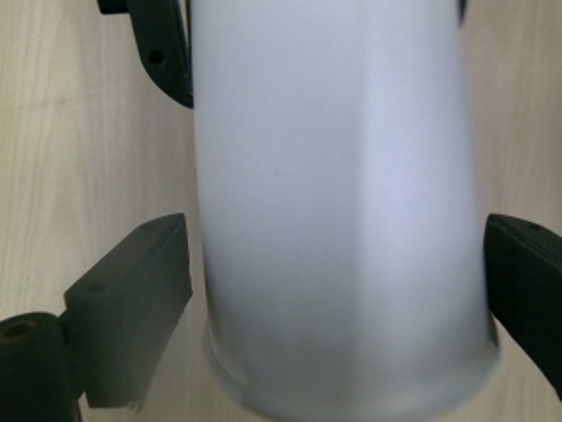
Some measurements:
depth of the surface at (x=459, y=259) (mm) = 64
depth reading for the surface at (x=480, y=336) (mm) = 70
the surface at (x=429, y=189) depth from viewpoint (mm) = 61
